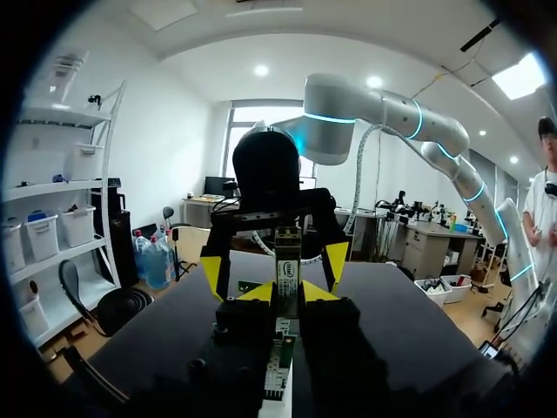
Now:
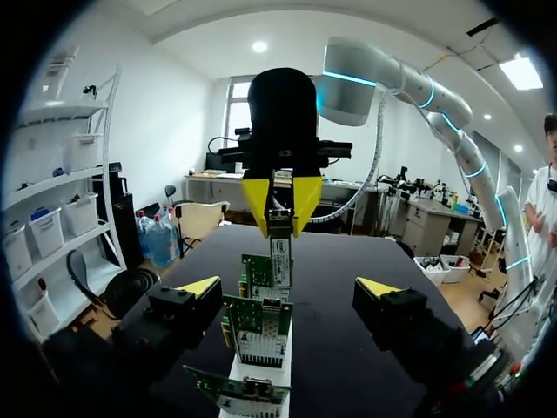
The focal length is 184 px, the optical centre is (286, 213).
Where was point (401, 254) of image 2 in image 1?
[403, 278]
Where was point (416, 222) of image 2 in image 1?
[415, 245]
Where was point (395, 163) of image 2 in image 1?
[393, 187]
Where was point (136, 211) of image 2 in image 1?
[133, 229]
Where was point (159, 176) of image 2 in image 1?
[158, 197]
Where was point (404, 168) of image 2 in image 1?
[402, 192]
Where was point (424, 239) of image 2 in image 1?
[424, 261]
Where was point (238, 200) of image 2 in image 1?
hidden
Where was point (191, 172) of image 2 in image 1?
[189, 196]
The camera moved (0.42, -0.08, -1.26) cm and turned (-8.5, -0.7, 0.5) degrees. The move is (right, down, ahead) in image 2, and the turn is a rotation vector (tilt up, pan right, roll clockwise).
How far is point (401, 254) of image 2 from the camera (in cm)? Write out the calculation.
In image 1: (403, 278)
Lens distortion: too large to triangulate
Depth by eye ~ 53.0 cm
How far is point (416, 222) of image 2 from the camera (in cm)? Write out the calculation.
In image 1: (415, 245)
Lens distortion: too large to triangulate
Depth by eye ~ 161.5 cm
